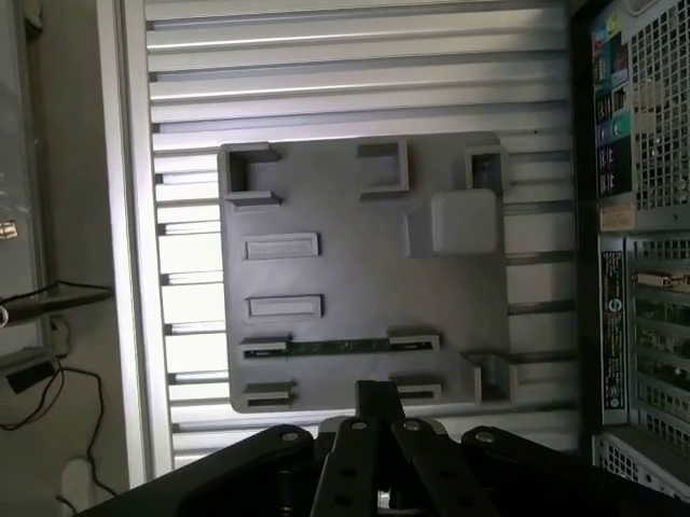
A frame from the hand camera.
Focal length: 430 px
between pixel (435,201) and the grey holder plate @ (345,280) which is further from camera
grey holder plate @ (345,280)
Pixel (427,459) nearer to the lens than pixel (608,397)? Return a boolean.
true
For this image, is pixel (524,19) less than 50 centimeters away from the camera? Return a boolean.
true
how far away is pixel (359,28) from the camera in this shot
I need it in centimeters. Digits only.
33.1
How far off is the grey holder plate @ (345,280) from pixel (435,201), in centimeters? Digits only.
14.6
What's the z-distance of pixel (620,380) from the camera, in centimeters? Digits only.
31.3
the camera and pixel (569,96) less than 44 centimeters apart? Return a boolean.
true
